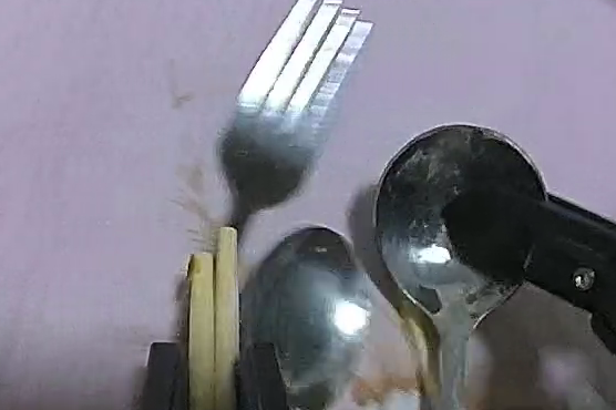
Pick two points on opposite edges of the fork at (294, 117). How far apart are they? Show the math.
Actual size ≈ 2.7 cm
Opposite edges: (239, 94), (327, 131)
Size in pixels = sqrt((327 - 239)^2 + (131 - 94)^2) = 95 px
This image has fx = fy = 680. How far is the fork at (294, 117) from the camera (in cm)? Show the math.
Distance = focal length * actual size / size in pixels = 680 * 2.7 / 95 = 19.3 cm
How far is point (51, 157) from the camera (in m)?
0.154
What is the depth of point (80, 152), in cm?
15.8
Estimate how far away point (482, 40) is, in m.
0.226
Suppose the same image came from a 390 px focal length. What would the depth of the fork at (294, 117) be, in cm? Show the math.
Distance = focal length * actual size / size in pixels = 390 * 2.7 / 95 = 11.1 cm
